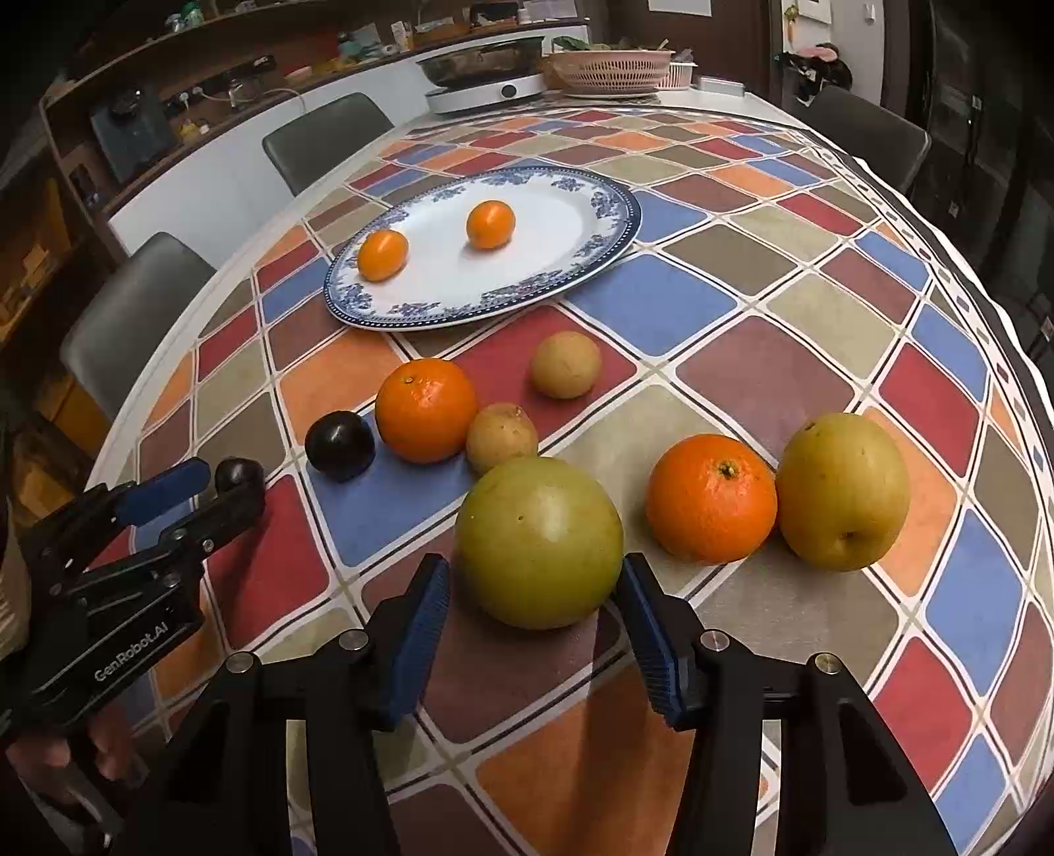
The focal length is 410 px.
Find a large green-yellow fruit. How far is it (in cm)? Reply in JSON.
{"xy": [535, 530], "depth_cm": 9.3}
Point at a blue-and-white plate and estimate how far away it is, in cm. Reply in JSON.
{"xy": [576, 218], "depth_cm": 23.8}
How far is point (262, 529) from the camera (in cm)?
15.5
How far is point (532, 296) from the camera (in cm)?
18.0
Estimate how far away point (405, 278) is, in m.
0.23
